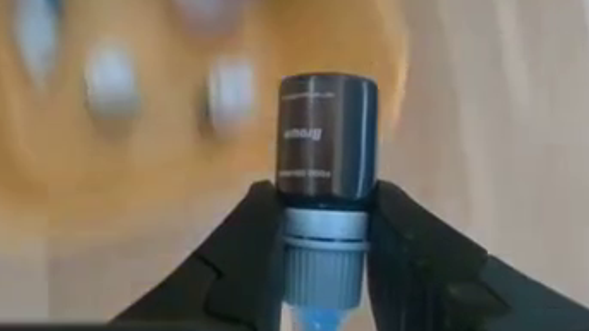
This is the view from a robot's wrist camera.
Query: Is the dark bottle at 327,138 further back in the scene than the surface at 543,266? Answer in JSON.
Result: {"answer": false}
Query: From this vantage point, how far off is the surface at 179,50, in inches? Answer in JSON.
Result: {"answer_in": 9.1}
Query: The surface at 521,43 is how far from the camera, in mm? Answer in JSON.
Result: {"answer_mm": 291}
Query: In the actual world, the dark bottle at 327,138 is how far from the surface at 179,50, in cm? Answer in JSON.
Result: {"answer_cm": 15.5}
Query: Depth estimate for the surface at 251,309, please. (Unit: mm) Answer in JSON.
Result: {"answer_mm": 63}
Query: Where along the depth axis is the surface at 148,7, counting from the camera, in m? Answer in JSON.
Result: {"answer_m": 0.230}
